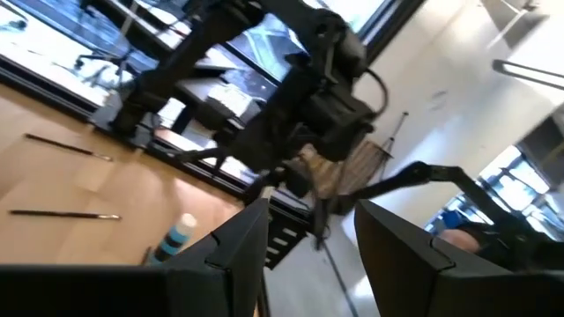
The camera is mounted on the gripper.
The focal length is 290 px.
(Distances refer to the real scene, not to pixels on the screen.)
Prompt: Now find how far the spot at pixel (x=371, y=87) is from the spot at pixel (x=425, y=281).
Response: 3.53 metres

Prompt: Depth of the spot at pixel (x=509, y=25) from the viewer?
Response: 3.03 metres

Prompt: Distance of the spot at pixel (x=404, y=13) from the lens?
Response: 0.63 metres

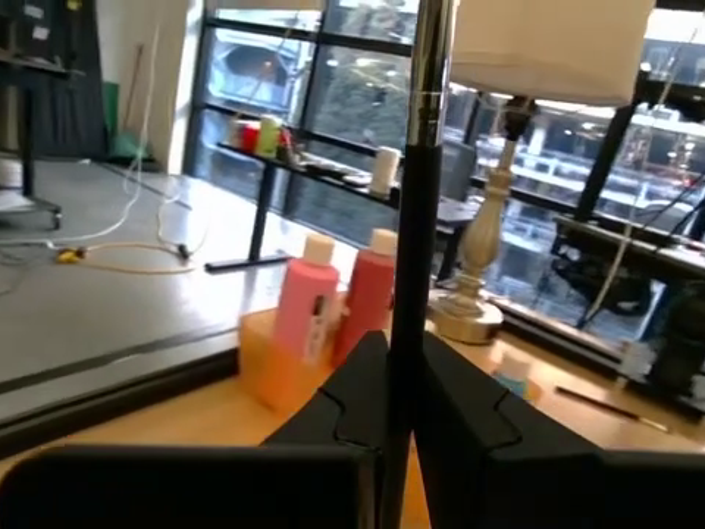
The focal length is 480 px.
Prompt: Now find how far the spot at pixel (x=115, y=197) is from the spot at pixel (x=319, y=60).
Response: 2.13 metres

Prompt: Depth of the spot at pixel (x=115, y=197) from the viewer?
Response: 3.95 metres

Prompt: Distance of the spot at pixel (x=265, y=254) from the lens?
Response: 3.47 metres

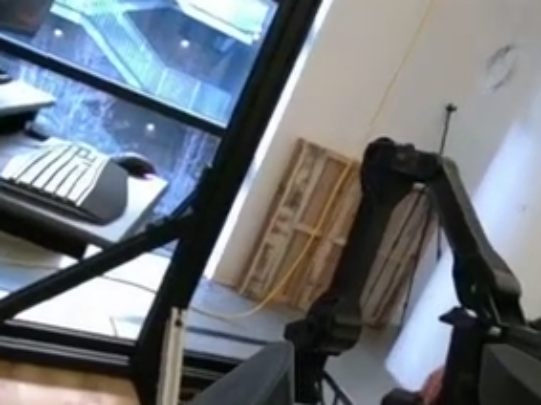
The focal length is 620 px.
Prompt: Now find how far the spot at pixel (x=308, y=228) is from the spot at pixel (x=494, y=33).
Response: 1.55 metres

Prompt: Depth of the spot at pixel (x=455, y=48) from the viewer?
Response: 3.46 metres

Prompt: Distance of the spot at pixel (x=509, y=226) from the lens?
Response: 3.42 metres

